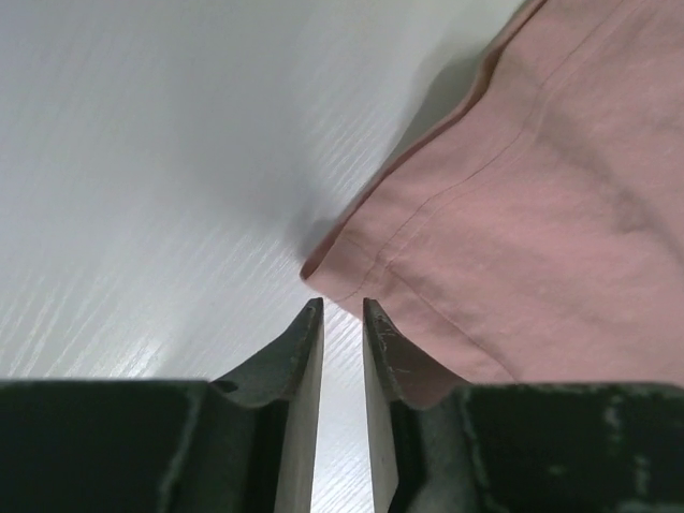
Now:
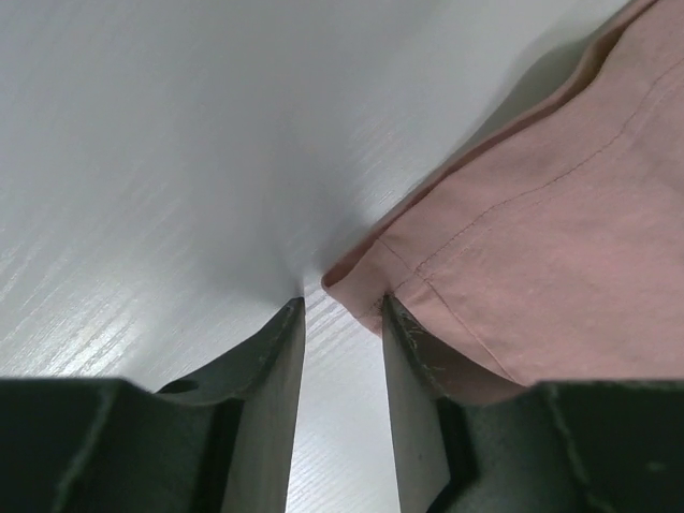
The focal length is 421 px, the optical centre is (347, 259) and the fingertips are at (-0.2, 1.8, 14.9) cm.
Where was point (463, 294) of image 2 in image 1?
[421, 275]
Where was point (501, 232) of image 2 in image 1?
[442, 219]
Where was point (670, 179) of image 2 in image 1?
[579, 162]
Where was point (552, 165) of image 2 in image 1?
[468, 163]
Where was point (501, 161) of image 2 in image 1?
[426, 163]
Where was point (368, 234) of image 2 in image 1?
[331, 230]
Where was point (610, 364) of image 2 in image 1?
[571, 327]
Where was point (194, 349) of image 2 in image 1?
[211, 347]
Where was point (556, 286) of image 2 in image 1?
[504, 260]
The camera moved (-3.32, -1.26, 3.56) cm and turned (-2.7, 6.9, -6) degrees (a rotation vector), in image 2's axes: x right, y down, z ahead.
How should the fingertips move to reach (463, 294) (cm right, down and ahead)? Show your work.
Same point in image 1: (421, 275)
Lens distortion: small
Without the rotation = (421, 275) rotated by (2.7, -6.9, 6) degrees = (369, 260)
Disparity in x = 369 - 463 = -94 px
Pixels from centre = 369 - 347 = 22 px
Depth = (focal length × move right - pixels from centre × move ahead) / disparity = (421 × (-3.32) - 22 × 3.56) / (-94) = (-1397.72 - 78.32) / (-94) = -1476.04 / (-94) = 15.7 cm
Right of the camera = (x - centre x) × depth / focal length = (463 - 347) × 15.7 / 421 = 4.3 cm
Down from the camera = (y - centre y) × depth / focal length = (294 - 259) × 15.7 / 421 = 1.3 cm
Offset = (right, down, depth) - fingertips = (4.3, 1.3, 15.7) - (-0.2, 1.8, 14.9) = (4.5, -0.5, 0.8) cm
Between the fingers? maybe
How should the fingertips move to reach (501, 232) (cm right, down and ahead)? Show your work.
Same point in image 1: (442, 219)
Lens distortion: small
Without the rotation = (442, 219) rotated by (2.7, -6.9, 6) degrees = (395, 207)
Disparity in x = 395 - 501 = -106 px
Pixels from centre = 395 - 347 = 48 px
Depth = (focal length × move right - pixels from centre × move ahead) / disparity = (421 × (-3.32) - 48 × 3.56) / (-106) = (-1397.72 - 170.88) / (-106) = -1568.6 / (-106) = 14.8 cm
Right of the camera = (x - centre x) × depth / focal length = (501 - 347) × 14.8 / 421 = 5.4 cm
Down from the camera = (y - centre y) × depth / focal length = (232 - 259) × 14.8 / 421 = -0.9 cm
Offset = (right, down, depth) - fingertips = (5.4, -0.9, 14.8) - (-0.2, 1.8, 14.9) = (5.6, -2.7, -0.1) cm
Between the fingers? no
